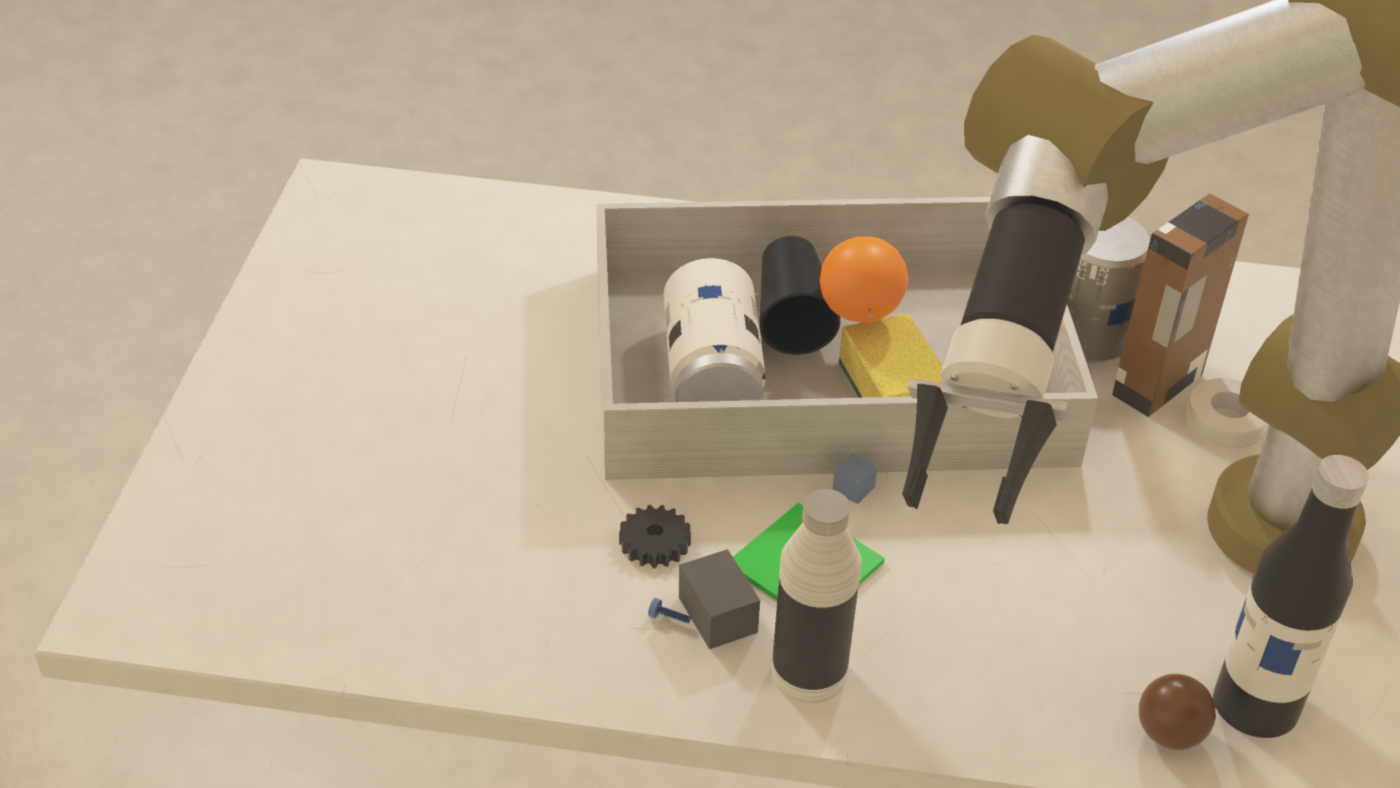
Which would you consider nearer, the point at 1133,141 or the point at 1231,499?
the point at 1133,141

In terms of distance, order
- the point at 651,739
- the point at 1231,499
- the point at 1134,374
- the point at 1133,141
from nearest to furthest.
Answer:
the point at 1133,141, the point at 651,739, the point at 1231,499, the point at 1134,374

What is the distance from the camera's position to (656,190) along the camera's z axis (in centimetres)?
296.1

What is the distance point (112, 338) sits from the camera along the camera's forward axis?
2658 millimetres

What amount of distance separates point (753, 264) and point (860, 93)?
165.1cm

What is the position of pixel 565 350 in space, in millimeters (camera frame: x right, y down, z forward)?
(-114, -37, 1531)

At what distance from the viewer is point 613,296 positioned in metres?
1.58

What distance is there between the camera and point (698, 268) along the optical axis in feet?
4.90

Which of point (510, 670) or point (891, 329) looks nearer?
point (510, 670)

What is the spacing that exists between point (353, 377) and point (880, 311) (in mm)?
438

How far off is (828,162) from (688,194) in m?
0.25

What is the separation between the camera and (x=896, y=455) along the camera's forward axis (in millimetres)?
1422

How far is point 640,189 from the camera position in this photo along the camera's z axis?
2.96 m

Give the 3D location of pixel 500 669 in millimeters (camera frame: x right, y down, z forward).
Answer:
(-141, 195, 1279)

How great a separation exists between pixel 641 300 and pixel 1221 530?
0.53 metres

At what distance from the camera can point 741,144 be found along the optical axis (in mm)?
3064

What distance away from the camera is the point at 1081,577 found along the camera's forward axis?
1358mm
